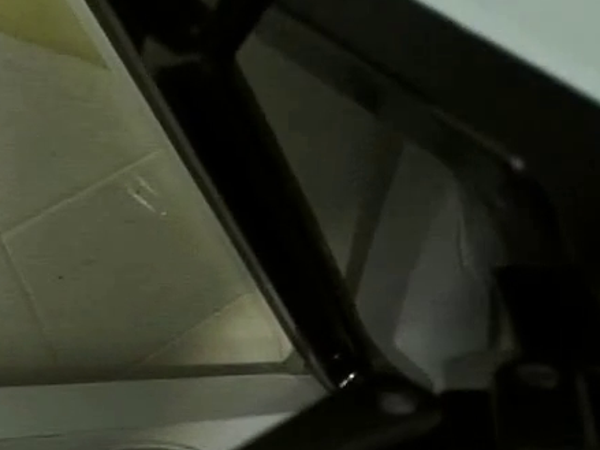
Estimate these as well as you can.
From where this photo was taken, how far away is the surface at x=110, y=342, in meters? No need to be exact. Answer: 0.46 m.
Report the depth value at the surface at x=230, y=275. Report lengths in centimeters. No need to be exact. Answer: 49 cm.
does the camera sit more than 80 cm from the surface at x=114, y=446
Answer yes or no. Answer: No.
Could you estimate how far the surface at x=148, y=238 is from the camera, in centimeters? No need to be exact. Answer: 44 cm.
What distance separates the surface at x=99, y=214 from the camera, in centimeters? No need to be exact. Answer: 42 cm.
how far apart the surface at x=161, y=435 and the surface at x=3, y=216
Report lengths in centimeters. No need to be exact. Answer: 11 cm.
